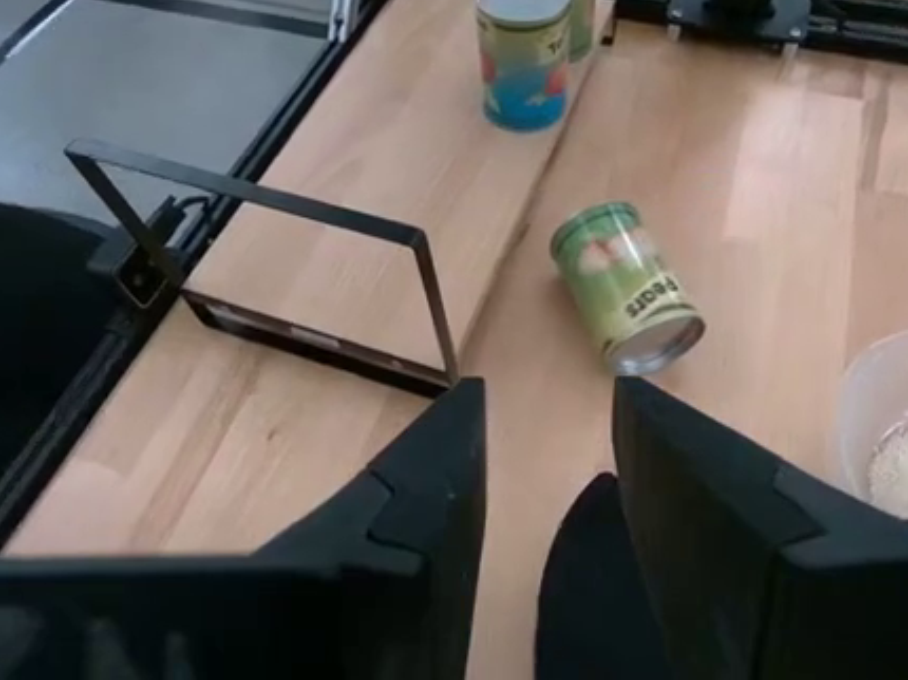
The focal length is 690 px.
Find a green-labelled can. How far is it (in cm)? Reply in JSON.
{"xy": [647, 324], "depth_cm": 41.1}
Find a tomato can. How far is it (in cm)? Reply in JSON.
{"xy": [520, 7], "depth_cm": 45.5}
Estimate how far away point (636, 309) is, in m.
0.417
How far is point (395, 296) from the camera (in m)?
0.447
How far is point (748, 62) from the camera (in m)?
0.628
